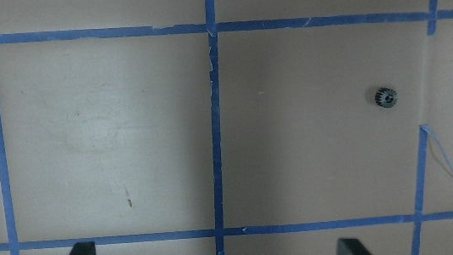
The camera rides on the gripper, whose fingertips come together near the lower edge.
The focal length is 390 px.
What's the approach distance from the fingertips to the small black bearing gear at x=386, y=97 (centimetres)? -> 29.2 centimetres.
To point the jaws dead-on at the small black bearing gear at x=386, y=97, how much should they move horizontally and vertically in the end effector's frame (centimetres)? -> Move 21.5 centimetres to the right and 3.6 centimetres up.
